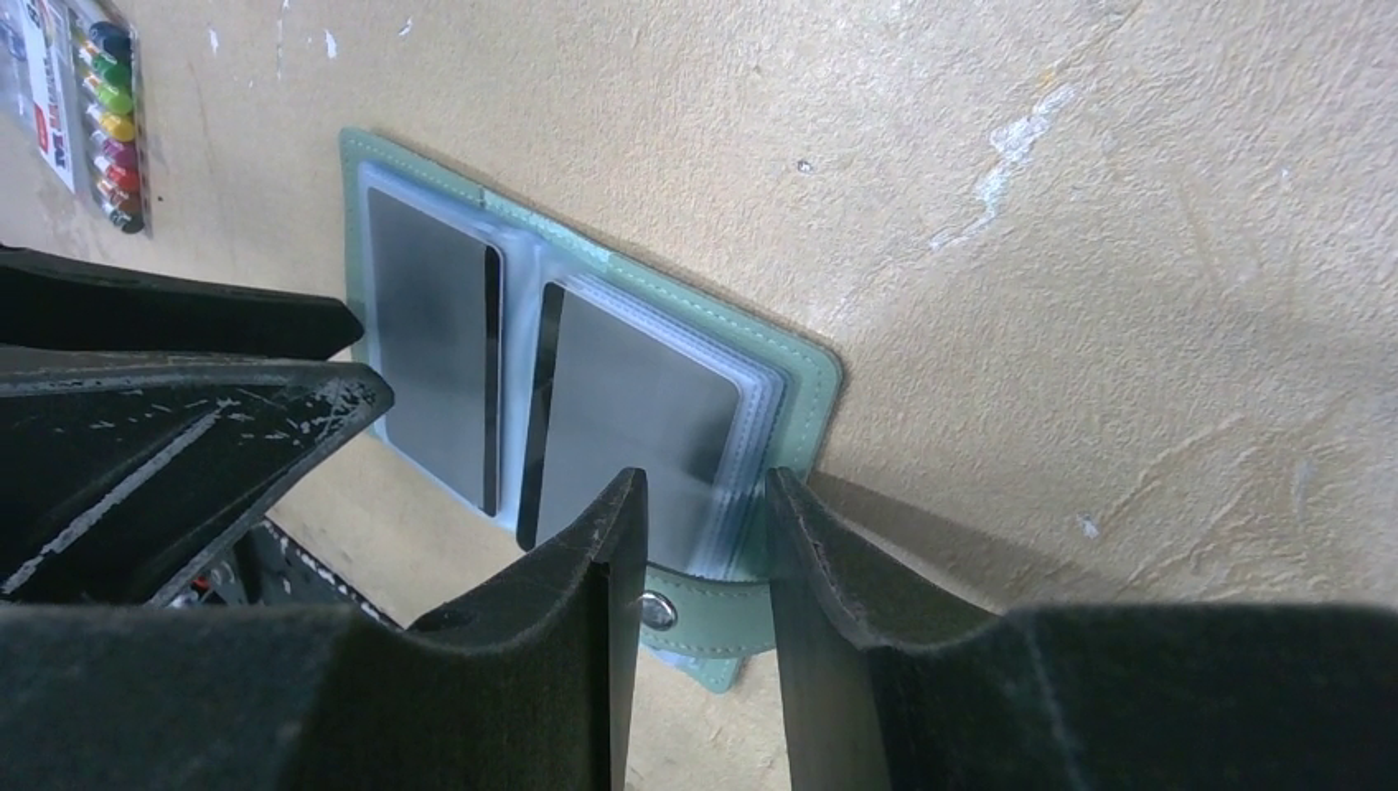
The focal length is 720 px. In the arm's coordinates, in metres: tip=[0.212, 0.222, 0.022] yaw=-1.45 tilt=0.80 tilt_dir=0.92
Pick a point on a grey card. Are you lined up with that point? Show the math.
Grey card: pixel (434, 267)
Going straight down, the gripper lands at: (722, 469)
Offset right in the picture ≈ -0.089 m
Offset up in the picture ≈ 0.035 m
Picture right, in the arm's axes = (cos(yaw), sin(yaw)) = (cos(-1.45), sin(-1.45)) = (0.121, -0.993)
Picture up, in the arm's axes = (-sin(yaw), cos(yaw)) = (0.993, 0.121)
Move = offset right · picture right + offset up · picture up = -0.089 · (0.121, -0.993) + 0.035 · (0.993, 0.121) = (0.024, 0.093) m
Target = tip + move = (0.212, 0.222) + (0.024, 0.093) = (0.236, 0.315) m
Distance to move = √(0.024² + 0.093²) = 0.096 m
Lined up (within 0.02 m)? 0.096 ≥ 0.02, so no
